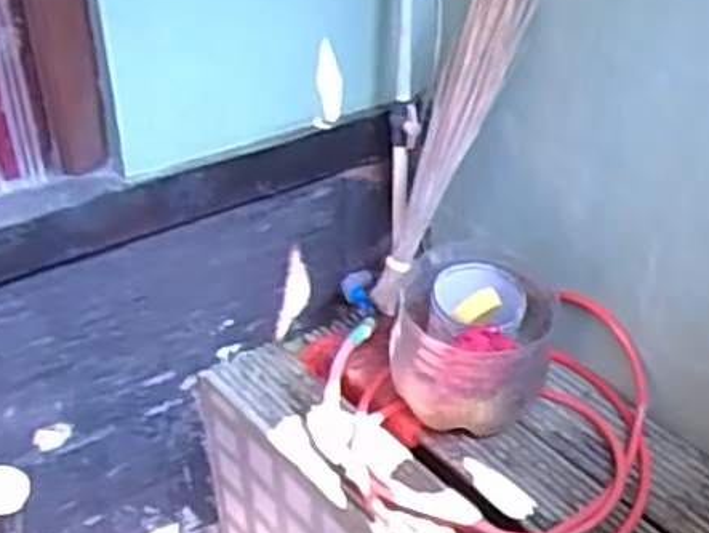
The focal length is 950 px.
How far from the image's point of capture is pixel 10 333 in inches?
51.33

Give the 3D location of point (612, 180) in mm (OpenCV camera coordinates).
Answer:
(380, -128, 1387)

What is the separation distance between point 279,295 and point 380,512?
0.448 metres

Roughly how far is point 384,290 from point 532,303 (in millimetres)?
239

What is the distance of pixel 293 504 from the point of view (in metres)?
1.434

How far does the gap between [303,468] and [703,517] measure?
58.5 centimetres

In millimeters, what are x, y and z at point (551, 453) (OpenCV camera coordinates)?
(301, 287, 1422)

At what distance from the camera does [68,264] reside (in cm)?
129.5

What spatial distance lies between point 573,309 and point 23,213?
801mm

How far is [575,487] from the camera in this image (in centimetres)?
136.7

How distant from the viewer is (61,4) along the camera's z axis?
1.187 m

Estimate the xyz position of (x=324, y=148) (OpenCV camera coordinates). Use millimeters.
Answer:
(-44, -179, 1488)

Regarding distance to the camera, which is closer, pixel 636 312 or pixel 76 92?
pixel 76 92

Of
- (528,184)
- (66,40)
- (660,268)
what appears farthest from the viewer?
(528,184)

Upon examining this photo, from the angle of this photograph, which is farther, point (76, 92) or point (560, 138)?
point (560, 138)

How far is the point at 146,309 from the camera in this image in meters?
1.412

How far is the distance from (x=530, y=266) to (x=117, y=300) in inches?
24.57

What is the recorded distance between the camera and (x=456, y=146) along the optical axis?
4.527 ft

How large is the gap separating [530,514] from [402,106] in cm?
63.0

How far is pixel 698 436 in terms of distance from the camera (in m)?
1.344

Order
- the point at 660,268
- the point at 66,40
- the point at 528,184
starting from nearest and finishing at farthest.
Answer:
the point at 66,40 → the point at 660,268 → the point at 528,184

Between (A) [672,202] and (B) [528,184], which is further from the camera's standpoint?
(B) [528,184]

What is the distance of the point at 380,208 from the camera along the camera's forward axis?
1575 millimetres
